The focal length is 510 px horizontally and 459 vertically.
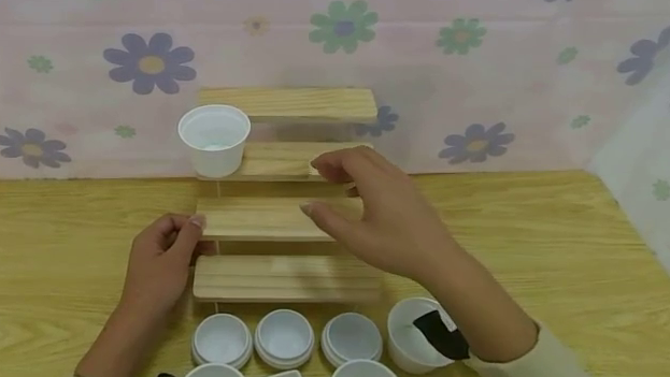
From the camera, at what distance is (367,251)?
443 millimetres

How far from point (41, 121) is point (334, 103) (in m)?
0.359

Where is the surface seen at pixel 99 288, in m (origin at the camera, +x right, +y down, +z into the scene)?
(-0.276, 0.132, 0.593)

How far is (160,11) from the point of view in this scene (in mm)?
474

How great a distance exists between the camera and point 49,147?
62.3 centimetres

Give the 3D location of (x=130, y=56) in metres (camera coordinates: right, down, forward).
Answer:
(-0.218, -0.156, 0.512)

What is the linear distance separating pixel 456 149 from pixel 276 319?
355mm

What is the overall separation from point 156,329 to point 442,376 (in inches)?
12.72

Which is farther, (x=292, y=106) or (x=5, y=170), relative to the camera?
(x=5, y=170)

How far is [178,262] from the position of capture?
0.514m

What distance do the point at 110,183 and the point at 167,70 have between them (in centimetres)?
24.9

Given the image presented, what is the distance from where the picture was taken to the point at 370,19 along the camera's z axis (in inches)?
20.56

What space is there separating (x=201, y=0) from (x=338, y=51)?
0.531 ft

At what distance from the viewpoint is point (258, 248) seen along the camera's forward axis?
571mm

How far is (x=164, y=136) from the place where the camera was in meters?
0.628

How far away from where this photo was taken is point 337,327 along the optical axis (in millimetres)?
561

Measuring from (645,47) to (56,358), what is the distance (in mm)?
752

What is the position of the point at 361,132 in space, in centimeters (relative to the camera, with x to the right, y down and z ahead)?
(3.5, -8.0, 67.1)

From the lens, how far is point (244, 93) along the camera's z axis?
575mm
